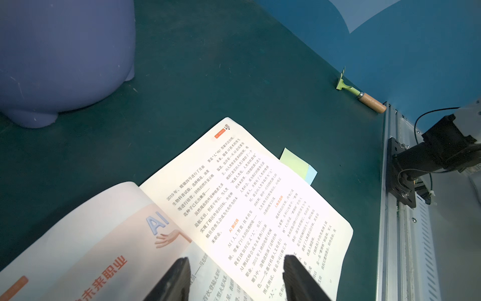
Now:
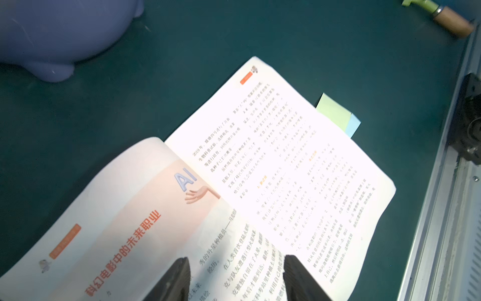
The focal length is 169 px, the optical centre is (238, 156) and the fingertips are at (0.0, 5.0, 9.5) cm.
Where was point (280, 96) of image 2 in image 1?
[249, 148]
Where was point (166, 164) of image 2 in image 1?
[139, 208]
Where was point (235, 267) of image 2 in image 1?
out of view
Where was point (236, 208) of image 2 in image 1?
[207, 252]
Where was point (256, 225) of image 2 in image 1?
[227, 270]
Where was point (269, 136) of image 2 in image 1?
[240, 183]
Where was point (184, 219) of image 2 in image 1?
[152, 264]
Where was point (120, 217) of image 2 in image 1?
[79, 266]
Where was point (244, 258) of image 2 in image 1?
out of view
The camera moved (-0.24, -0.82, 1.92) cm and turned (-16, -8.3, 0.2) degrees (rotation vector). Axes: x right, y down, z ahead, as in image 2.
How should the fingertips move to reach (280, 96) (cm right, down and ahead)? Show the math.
Match in image 1: (249, 148)
Lens distortion: small
With the camera's turn undone = (249, 148) rotated by (16, 8.3, -0.2) degrees = (275, 98)
Disparity in x = 275 − 280 = -5 px, too small to triangulate
Estimated depth ≈ 21.9 cm
Right of the camera ≈ 5.5 cm
Down from the camera ≈ -7.3 cm
Offset = (right, down, depth) − fingertips = (5.5, -7.3, 21.9) − (0.0, 5.0, 9.5) = (5.5, -12.3, 12.4) cm
Between the fingers? no
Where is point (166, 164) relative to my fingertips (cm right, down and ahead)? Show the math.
Match in image 1: (139, 208)
Lens distortion: small
With the camera's turn undone = (139, 208) rotated by (16, 8.3, -0.2) degrees = (173, 158)
Disparity in x = 173 − 166 = 7 px, too small to triangulate
Estimated depth ≈ 14.5 cm
Right of the camera = (x − centre x) × depth / focal length = (166 − 238) × 14.5 / 169 = -6.2 cm
Down from the camera = (y − centre y) × depth / focal length = (164 − 156) × 14.5 / 169 = 0.7 cm
Offset = (right, down, depth) − fingertips = (-6.2, 0.7, 14.5) − (0.0, 5.0, 9.5) = (-6.2, -4.3, 5.0) cm
Between the fingers? no
